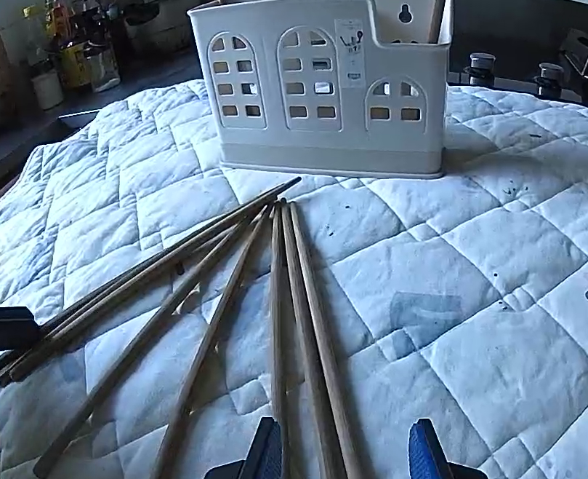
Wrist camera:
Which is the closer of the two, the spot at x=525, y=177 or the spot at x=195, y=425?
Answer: It's the spot at x=195, y=425.
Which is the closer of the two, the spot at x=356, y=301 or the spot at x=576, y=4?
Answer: It's the spot at x=356, y=301.
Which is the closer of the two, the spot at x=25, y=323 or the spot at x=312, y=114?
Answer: It's the spot at x=25, y=323.
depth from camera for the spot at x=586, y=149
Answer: It's 14.0 inches away.
